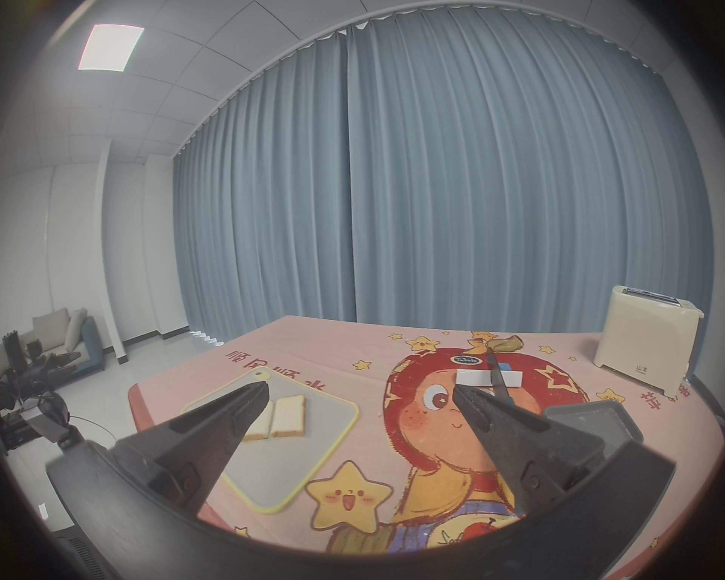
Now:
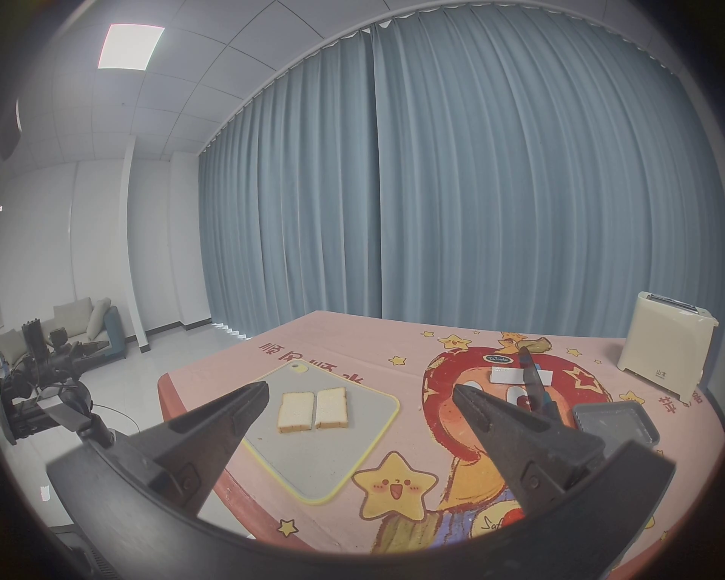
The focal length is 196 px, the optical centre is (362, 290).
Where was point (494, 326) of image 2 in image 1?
[468, 326]
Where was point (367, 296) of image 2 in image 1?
[341, 299]
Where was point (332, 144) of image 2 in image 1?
[305, 147]
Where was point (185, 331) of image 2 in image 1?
[162, 340]
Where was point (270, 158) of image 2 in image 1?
[244, 161]
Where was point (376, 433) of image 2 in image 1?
[332, 442]
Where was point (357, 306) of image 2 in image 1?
[332, 310]
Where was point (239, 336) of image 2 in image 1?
[217, 344]
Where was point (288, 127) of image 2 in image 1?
[262, 129]
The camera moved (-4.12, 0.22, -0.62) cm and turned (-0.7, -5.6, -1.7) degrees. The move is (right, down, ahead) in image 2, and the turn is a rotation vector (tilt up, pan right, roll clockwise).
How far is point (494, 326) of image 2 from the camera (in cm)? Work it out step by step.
Same point in image 1: (468, 326)
Lens distortion: too large to triangulate
Estimated depth ≈ 89.8 cm
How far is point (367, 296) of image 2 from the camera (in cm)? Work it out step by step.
Same point in image 1: (341, 299)
Lens distortion: small
Corrected for the turn = (341, 299) rotated by (0.7, 5.6, 1.7) degrees = (360, 296)
Shift in x = 360 - 367 = -7 px, too small to triangulate
Estimated depth ≈ 119.6 cm
